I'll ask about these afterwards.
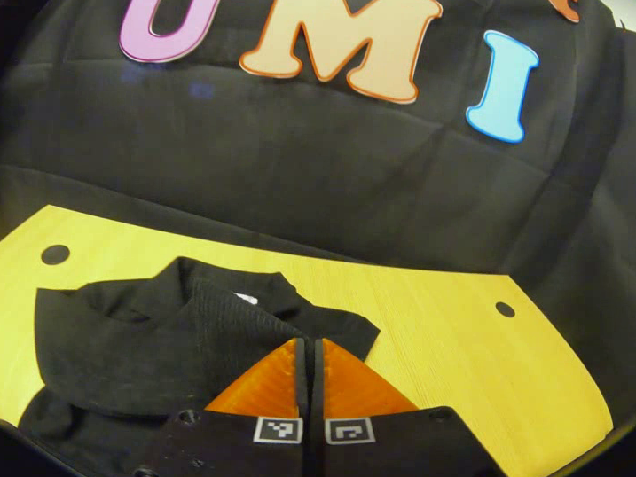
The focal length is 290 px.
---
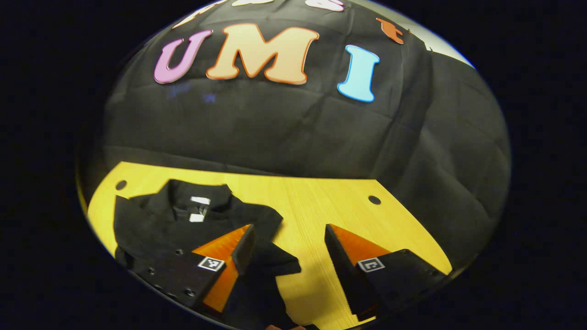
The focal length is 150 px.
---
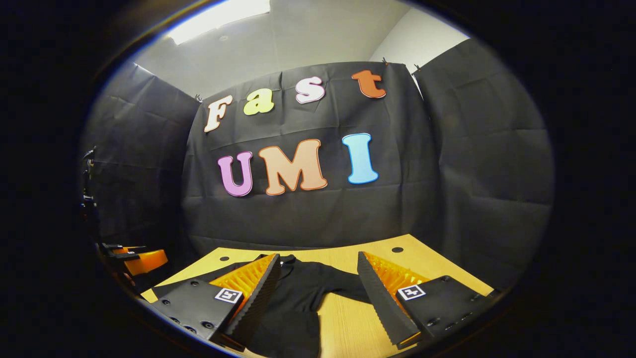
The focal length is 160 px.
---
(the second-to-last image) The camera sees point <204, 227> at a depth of 22 cm.
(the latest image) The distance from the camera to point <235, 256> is 71 cm.
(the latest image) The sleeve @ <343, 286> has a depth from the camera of 46 cm.
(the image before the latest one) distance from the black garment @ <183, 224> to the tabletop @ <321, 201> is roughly 35 cm
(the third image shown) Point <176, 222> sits 90 cm from the camera.
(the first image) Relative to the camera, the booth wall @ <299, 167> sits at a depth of 53 cm.
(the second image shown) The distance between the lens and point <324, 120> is 48 cm.
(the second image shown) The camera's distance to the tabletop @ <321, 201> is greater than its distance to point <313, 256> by 16 cm.
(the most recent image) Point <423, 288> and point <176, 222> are 141 cm apart.
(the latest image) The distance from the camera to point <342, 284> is 47 cm.
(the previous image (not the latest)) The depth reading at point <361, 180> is 54 cm.
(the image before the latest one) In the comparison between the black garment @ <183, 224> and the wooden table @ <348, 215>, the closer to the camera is the black garment.
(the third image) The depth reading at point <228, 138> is 96 cm.
